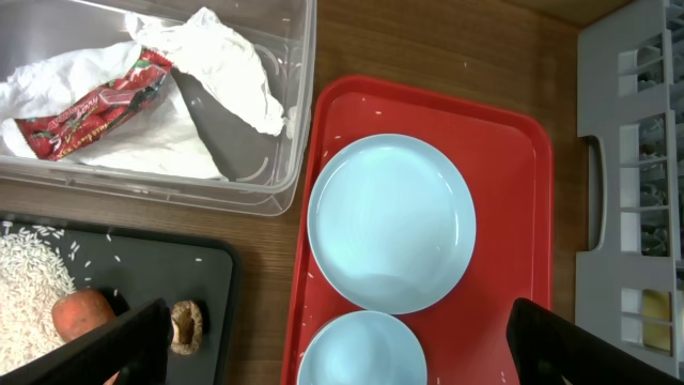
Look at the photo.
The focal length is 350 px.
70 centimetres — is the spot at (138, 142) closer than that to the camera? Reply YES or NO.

YES

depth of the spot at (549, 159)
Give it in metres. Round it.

0.42

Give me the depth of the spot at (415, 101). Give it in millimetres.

398

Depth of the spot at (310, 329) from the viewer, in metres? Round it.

0.34

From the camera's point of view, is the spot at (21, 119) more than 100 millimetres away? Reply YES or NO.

YES

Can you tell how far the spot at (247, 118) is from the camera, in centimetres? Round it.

33

